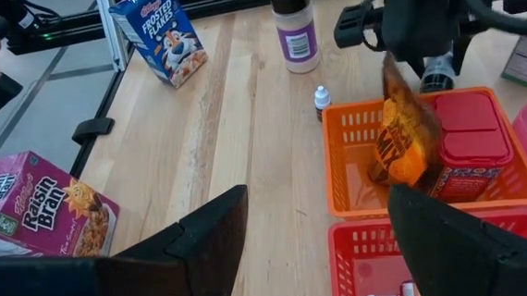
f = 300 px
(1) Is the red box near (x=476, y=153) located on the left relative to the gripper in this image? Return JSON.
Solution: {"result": false}
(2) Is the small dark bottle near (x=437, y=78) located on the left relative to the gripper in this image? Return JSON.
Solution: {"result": false}
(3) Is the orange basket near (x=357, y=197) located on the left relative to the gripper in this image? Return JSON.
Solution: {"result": false}
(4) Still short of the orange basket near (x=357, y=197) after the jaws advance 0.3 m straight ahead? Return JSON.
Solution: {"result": false}
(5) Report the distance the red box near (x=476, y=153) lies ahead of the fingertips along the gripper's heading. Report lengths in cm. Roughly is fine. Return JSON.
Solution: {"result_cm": 10}
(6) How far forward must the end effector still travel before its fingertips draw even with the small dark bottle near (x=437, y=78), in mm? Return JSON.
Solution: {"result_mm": 220}
